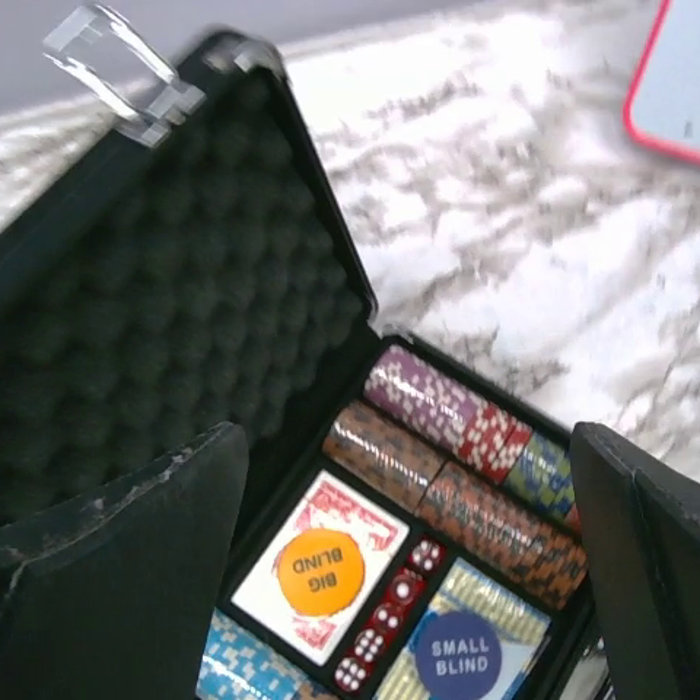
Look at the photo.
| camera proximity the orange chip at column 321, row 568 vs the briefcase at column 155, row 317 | briefcase |
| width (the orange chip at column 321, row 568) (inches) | 2 |
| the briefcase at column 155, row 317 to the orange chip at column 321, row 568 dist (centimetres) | 18 |
